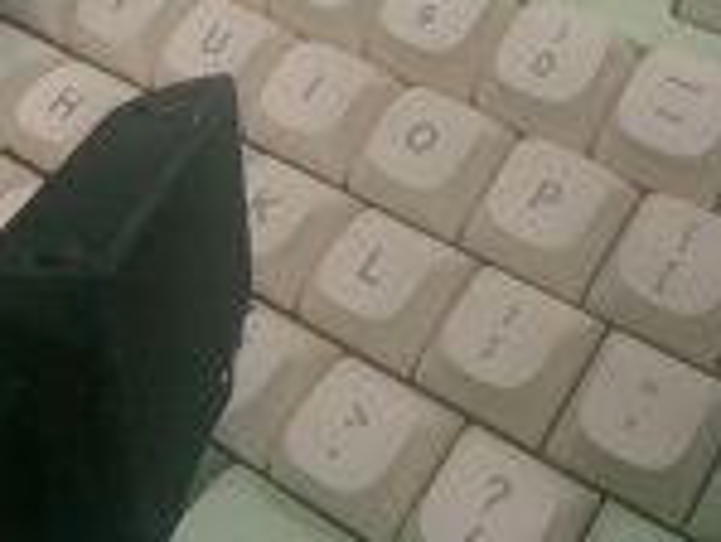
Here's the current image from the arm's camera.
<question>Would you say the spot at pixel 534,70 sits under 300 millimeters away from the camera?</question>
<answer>Yep</answer>
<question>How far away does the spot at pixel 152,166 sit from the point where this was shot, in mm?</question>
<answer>83 millimeters</answer>
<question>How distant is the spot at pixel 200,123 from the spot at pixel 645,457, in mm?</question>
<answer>63 millimeters</answer>
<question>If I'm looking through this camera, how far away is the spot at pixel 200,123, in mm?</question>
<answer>89 millimeters</answer>
